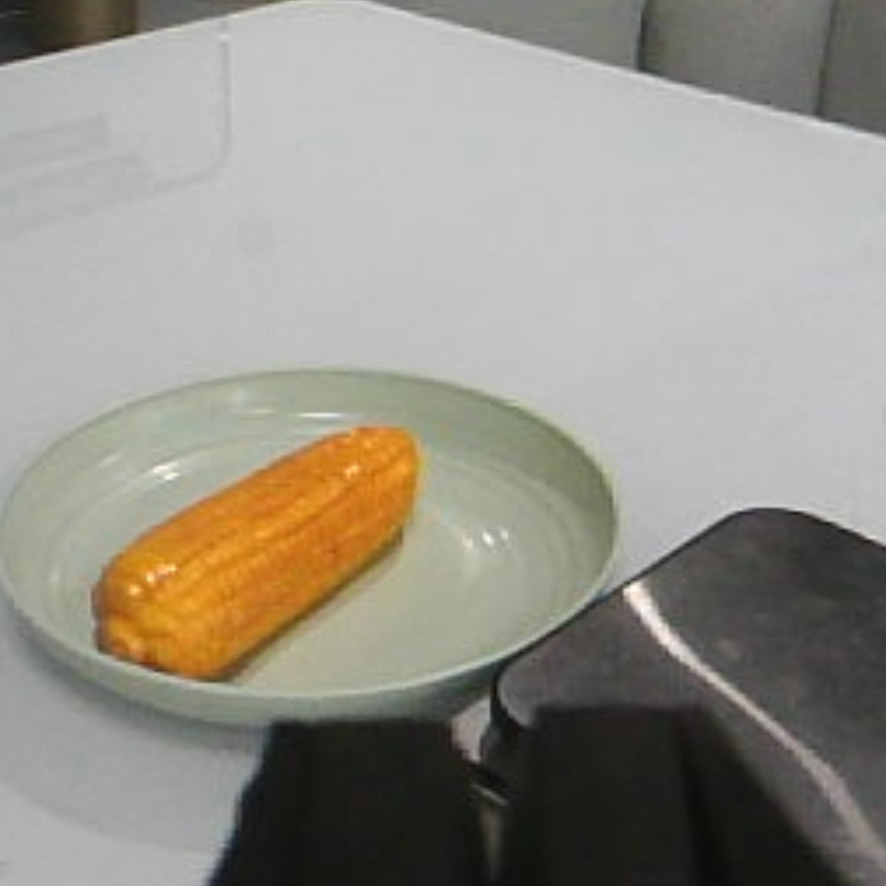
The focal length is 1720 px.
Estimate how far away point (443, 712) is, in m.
0.474
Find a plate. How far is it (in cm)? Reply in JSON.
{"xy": [506, 551], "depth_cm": 56.2}
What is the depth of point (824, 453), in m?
0.643
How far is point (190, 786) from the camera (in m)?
0.468
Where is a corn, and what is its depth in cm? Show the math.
Location: (218, 579)
Opposite edges: (222, 490), (304, 613)
Apparent size = √((304 − 222)² + (613 − 490)²) = 148 px
Actual size ≈ 4.4 cm
Depth = focal length × actual size / apparent size = 1720 × 4.4 / 148 = 51.1 cm
